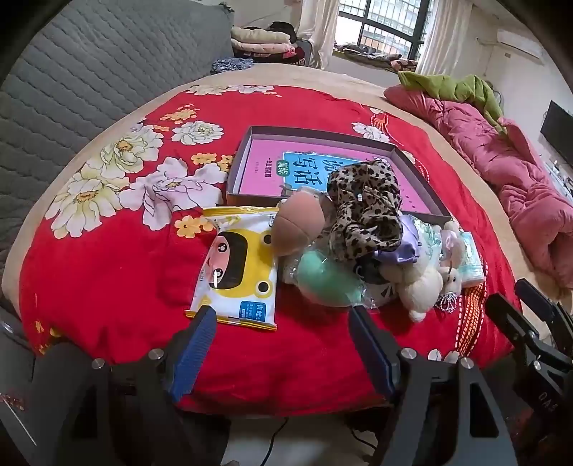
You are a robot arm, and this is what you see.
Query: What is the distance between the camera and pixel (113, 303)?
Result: Approximately 16.0 cm.
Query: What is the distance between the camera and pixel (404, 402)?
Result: Approximately 4.6 cm.
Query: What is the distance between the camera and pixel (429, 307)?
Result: Approximately 16.7 cm.
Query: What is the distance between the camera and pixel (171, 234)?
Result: Approximately 20.1 cm.
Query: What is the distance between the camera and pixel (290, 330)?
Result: Approximately 17.6 cm.
